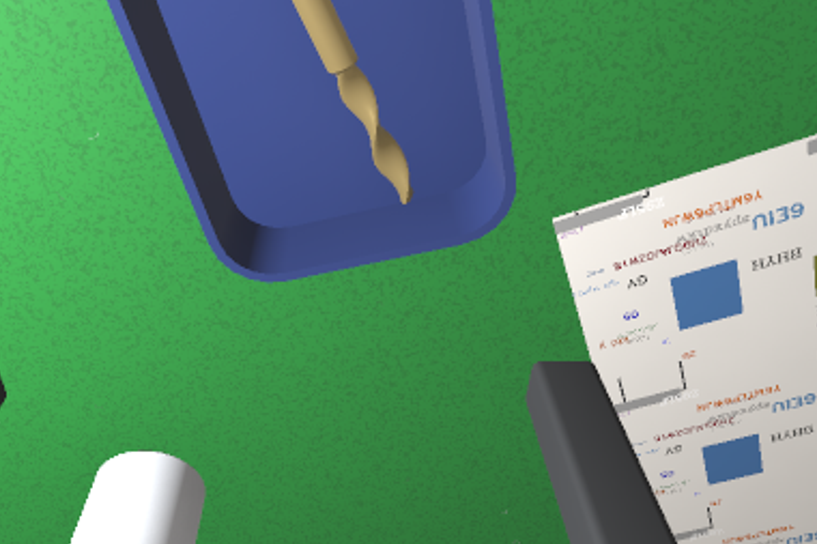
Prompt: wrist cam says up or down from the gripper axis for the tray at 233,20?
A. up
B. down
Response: A

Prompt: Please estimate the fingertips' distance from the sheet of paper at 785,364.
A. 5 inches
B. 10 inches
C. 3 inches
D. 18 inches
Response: B

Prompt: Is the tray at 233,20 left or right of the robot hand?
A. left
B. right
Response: A

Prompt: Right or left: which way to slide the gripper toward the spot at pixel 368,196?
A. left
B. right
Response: B

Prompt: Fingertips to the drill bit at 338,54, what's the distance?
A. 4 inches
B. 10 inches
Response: A

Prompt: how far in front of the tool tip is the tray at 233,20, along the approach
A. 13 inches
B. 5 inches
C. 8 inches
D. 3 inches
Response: B

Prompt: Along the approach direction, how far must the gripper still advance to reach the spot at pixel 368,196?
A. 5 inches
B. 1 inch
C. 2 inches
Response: A

